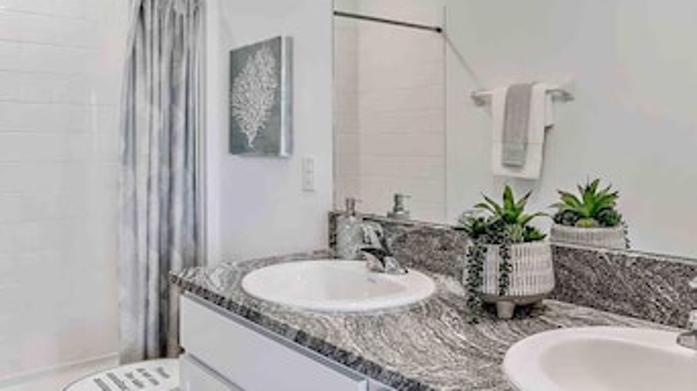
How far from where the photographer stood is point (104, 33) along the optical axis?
3.12m

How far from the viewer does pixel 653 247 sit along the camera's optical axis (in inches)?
45.1

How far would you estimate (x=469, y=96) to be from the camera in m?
1.51

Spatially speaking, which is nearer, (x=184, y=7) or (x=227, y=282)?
(x=227, y=282)

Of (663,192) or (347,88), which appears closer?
(663,192)

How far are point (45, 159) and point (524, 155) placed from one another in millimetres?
2463

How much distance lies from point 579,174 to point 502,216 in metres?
0.20

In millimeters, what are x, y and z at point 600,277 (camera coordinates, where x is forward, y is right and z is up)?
(1192, 497, -162)

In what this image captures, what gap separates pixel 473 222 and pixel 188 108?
1.69 meters

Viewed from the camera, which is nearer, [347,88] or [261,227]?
[347,88]

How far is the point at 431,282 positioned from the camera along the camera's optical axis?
4.69 feet

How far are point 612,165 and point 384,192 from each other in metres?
0.72

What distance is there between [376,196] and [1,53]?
81.6 inches

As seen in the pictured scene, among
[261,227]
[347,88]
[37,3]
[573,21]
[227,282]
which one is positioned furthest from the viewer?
[37,3]

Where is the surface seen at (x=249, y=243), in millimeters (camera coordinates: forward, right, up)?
(2394, -366, -179)

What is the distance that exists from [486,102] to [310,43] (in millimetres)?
747

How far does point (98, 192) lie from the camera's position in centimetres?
316

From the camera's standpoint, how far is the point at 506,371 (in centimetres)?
85

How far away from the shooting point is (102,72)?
313 cm

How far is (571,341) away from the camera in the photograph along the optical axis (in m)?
0.98

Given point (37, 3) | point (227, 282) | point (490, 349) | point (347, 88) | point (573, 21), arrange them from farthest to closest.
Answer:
point (37, 3) → point (347, 88) → point (227, 282) → point (573, 21) → point (490, 349)

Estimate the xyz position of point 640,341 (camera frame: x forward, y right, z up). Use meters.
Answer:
(0.96, 0.47, -0.23)

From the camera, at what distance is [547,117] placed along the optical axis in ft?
4.34
